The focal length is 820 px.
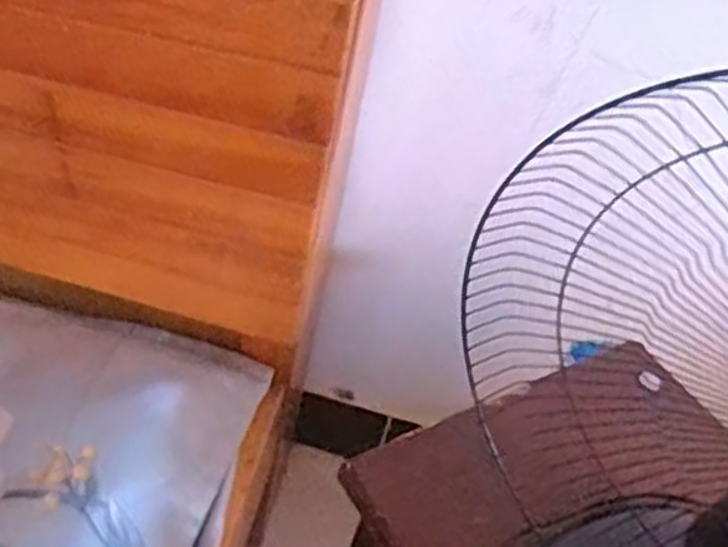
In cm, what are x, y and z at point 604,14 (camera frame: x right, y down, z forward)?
(21.4, -23.5, 77.0)

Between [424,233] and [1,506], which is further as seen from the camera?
[424,233]

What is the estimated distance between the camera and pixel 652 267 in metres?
0.470

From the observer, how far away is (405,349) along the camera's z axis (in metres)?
1.076

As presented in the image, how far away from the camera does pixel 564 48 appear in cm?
79.5

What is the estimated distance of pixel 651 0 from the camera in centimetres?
75.7

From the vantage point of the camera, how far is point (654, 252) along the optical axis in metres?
0.463

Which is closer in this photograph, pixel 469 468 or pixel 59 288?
pixel 469 468

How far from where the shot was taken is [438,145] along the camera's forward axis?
88.5 cm

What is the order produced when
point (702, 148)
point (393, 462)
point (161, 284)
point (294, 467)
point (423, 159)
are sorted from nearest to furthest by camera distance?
point (702, 148) → point (393, 462) → point (161, 284) → point (423, 159) → point (294, 467)

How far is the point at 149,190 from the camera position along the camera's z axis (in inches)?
28.41

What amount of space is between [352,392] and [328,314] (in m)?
0.128

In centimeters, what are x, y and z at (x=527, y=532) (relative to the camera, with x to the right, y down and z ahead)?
(11.9, 19.4, 66.2)

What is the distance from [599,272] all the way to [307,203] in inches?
10.96

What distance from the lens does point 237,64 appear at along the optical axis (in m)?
0.634

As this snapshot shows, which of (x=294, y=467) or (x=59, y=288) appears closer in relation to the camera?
(x=59, y=288)

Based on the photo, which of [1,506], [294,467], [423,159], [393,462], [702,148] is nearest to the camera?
[702,148]

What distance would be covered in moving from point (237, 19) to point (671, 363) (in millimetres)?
384

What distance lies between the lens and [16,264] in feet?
2.699

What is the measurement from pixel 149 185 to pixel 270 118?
0.467 ft

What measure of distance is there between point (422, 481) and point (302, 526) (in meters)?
0.630

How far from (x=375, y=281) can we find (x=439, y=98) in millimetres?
268

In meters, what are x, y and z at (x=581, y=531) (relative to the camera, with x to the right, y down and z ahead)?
(0.160, 0.194, 0.672)
